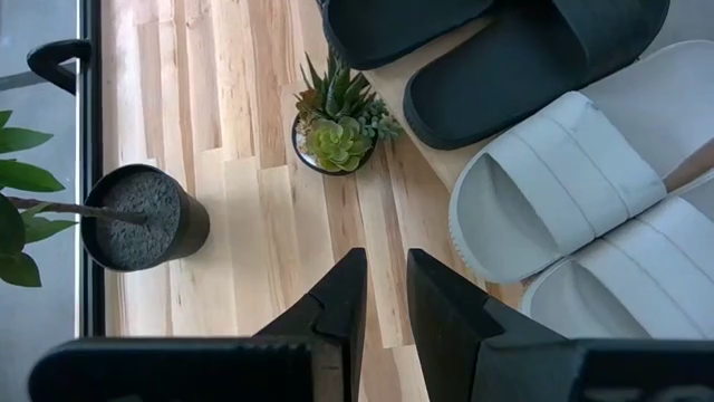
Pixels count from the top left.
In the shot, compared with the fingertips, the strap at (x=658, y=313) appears lower.
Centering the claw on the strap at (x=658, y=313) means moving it 173 millimetres to the right and 82 millimetres down.
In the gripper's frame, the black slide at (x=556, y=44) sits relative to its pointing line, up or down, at 77 millimetres up.
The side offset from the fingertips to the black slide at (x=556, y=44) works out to 139 millimetres to the right.
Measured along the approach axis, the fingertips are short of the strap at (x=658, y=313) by 87 millimetres.
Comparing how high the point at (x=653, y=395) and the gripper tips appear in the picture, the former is lower.
